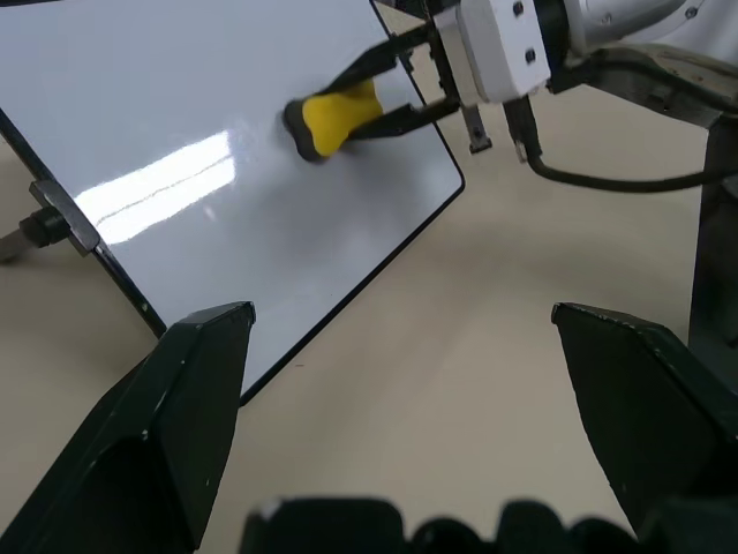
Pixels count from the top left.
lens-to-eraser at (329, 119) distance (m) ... 0.269
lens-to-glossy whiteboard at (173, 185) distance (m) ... 0.215
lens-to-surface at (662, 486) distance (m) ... 0.068
